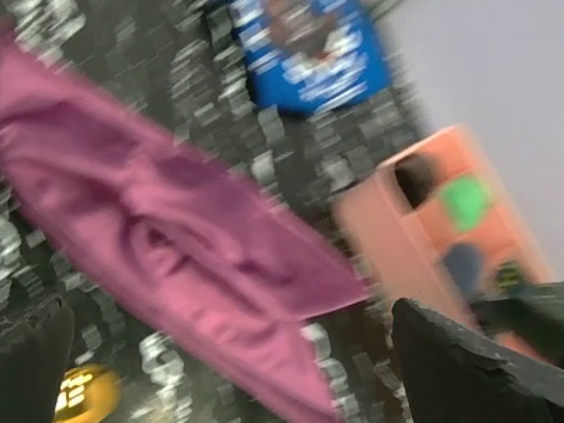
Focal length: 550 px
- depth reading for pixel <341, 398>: 0.522 metres
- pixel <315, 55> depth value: 0.677 metres
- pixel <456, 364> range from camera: 0.109 metres
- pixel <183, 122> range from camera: 0.525 metres
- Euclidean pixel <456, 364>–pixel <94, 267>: 0.343 metres
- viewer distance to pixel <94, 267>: 0.404 metres
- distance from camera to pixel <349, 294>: 0.576 metres
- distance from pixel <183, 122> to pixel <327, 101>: 0.219 metres
